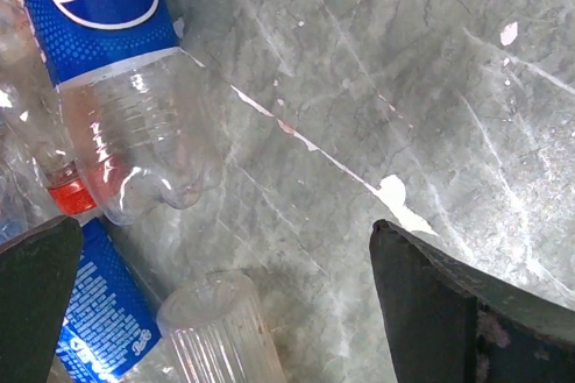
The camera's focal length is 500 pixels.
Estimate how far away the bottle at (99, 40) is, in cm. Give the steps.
Actual span ~ 5.4 cm
Endpoints: (45, 61), (167, 15)
Span in pixels = sqrt((167 - 45)**2 + (61 - 15)**2) = 130 px
Distance = focal length * actual span / span in pixels = 500 * 5.4 / 130 = 20.8 cm
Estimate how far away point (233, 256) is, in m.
0.274
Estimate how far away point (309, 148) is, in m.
0.236
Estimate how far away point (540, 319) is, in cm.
7.6
